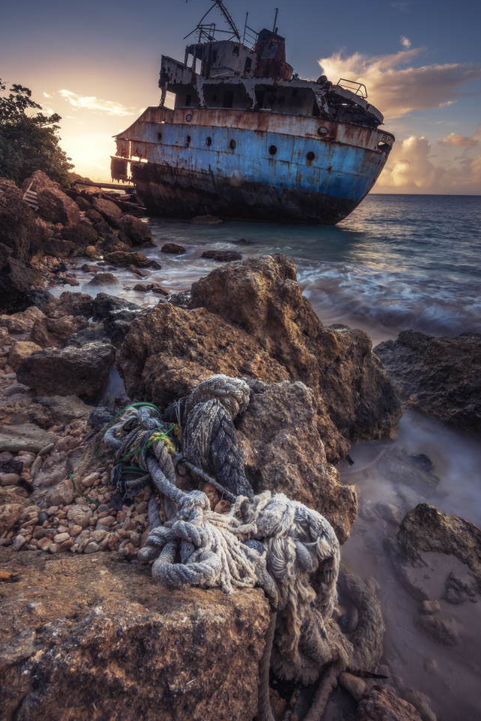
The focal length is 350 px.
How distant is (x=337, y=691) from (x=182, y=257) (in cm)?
1162

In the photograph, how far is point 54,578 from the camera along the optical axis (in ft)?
4.28

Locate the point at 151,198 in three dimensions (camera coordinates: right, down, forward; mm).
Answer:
(-5082, -9317, 19953)

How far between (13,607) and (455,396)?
398 centimetres

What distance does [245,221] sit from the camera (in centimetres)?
1895

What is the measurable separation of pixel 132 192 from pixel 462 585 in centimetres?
2624

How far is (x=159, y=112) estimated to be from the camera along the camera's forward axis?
17.6 meters

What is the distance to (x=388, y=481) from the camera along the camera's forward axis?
3.06m

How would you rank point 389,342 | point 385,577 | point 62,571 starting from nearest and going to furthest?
point 62,571 < point 385,577 < point 389,342

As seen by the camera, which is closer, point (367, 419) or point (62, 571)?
point (62, 571)

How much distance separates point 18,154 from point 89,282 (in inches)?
461

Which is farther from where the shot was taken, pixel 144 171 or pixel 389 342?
pixel 144 171

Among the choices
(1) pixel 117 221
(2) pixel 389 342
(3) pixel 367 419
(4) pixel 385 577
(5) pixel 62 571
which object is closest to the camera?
(5) pixel 62 571

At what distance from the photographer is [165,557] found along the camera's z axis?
1.39 m

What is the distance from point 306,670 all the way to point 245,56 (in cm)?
2357

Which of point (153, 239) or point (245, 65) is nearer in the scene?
point (153, 239)

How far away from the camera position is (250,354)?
8.94 feet

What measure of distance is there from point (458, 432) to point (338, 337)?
1.66m

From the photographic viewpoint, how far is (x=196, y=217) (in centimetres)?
1883

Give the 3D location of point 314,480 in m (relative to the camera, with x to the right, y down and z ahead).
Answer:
(0.42, 0.67, 2.02)

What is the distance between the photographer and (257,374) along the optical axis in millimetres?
2633

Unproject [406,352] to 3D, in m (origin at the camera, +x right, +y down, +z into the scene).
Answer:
(2.15, -0.11, 4.53)

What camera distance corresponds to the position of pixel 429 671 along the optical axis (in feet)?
6.26
